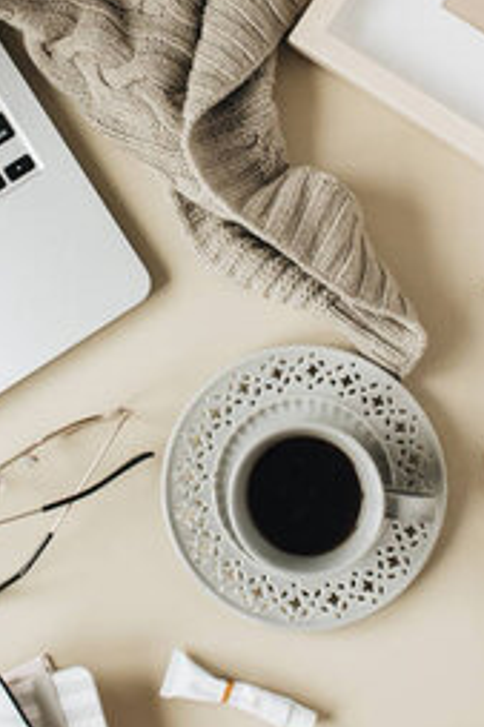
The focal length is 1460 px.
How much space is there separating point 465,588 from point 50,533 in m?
0.23

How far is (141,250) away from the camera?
84 cm

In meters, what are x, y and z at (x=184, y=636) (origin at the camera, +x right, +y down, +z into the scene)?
(-0.03, 0.15, 0.84)

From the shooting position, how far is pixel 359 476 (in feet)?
2.60

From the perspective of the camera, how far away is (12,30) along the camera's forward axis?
837 mm

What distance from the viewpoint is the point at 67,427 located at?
832 mm

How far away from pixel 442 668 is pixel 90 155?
35 cm

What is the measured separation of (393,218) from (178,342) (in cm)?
14

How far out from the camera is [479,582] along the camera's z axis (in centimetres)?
83

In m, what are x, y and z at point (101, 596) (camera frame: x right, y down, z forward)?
(-0.08, 0.13, 0.84)

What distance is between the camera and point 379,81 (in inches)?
31.0

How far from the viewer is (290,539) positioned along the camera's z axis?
31.6 inches

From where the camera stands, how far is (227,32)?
2.58 feet

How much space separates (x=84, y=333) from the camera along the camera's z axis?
826 millimetres

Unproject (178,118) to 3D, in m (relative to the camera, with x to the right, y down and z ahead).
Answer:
(-0.03, -0.13, 0.80)

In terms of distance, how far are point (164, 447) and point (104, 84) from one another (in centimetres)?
21

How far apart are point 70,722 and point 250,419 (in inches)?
7.5

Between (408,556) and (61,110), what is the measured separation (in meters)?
0.32
